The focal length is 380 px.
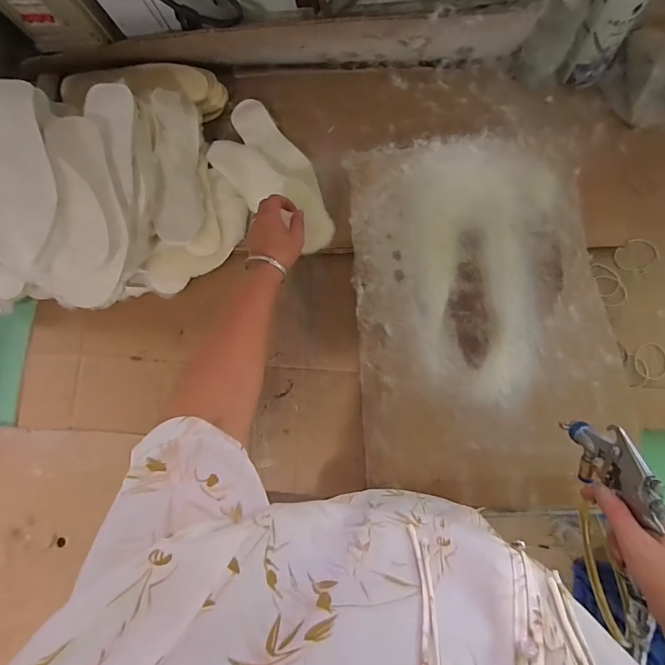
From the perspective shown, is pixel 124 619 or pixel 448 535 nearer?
pixel 124 619

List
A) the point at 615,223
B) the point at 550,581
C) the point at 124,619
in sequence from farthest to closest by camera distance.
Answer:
1. the point at 615,223
2. the point at 550,581
3. the point at 124,619

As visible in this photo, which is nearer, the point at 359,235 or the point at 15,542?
the point at 359,235

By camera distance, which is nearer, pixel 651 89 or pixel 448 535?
pixel 448 535

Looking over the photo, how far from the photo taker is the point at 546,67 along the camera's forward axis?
0.558 metres

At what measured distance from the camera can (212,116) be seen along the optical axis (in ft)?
2.138

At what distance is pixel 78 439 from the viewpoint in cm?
65.6

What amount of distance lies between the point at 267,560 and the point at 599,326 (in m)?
0.535

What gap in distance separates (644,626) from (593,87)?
2.472ft

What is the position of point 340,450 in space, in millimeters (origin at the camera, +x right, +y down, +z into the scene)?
(16, 177, 596)

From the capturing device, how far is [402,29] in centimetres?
51.0

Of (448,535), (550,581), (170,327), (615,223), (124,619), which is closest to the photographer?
(124,619)

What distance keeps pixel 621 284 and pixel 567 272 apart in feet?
0.276

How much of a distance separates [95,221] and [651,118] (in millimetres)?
865

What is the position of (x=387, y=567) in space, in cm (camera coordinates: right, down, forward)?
(4.1, 16.6, 28.3)

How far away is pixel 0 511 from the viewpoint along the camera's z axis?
2.287 ft

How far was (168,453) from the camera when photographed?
311 millimetres

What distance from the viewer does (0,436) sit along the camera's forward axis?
2.238ft

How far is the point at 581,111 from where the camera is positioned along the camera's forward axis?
0.589 meters

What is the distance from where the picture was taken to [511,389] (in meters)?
0.548

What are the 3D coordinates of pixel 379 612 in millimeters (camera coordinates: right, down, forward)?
(30, 170, 247)

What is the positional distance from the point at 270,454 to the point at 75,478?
0.349m
